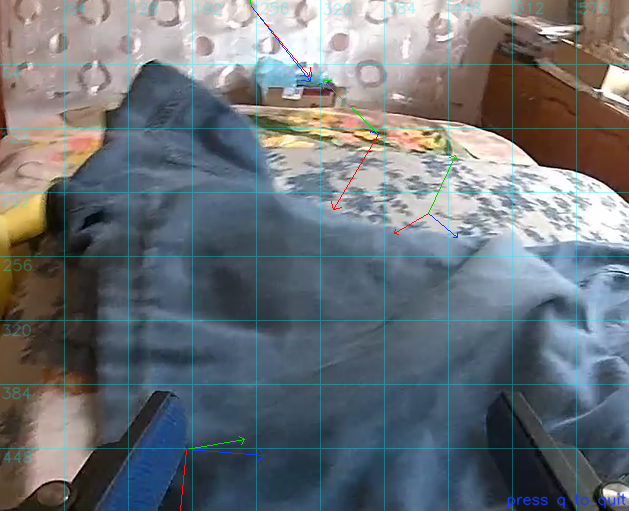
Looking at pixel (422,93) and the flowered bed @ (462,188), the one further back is pixel (422,93).
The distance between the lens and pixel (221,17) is 176 cm.
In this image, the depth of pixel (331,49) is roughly 194 cm.
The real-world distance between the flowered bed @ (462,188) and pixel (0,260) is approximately 54 cm.
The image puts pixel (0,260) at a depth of 49 cm.
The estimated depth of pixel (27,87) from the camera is 169 cm.
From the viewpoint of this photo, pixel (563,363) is 20 cm away.
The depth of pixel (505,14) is 194 cm.
